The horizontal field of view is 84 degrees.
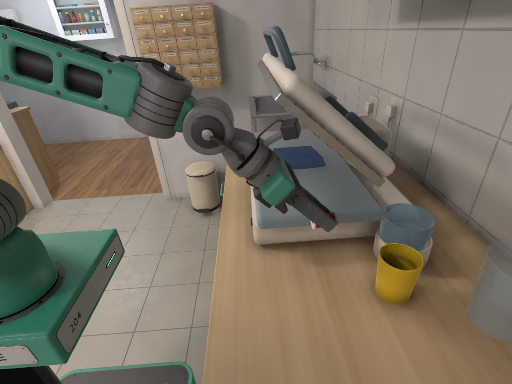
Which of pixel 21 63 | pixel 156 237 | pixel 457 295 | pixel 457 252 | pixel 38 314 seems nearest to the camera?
pixel 21 63

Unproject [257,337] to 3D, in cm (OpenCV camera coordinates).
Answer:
(0.3, 24.6, 47.9)

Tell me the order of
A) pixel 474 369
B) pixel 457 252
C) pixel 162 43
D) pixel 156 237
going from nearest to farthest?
pixel 474 369 → pixel 457 252 → pixel 162 43 → pixel 156 237

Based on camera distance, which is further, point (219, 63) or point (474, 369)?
point (219, 63)

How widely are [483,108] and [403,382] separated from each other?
0.59 meters

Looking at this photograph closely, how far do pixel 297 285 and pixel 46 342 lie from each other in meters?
0.44

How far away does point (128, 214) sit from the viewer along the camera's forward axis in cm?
247.2

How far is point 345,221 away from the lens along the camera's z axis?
613 millimetres

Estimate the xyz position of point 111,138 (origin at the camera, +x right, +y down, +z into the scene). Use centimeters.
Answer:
(-220.7, -81.7, 433.4)

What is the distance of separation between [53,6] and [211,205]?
10.576 ft

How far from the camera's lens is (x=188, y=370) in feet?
3.44

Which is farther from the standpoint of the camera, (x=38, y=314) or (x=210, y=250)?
(x=210, y=250)

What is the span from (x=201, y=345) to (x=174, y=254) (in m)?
0.73

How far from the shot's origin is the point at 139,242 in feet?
6.97

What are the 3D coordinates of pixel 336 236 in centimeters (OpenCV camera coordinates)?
(19.0, 10.5, 67.0)

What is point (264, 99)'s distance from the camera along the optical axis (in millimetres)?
2177

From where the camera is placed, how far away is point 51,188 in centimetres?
292.6

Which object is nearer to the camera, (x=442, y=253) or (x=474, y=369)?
(x=474, y=369)

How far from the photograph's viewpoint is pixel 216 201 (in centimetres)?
243.7

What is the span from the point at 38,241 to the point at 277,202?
475 mm

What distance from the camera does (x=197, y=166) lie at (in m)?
2.31

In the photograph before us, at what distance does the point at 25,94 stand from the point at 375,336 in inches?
203.31

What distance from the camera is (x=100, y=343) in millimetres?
1438
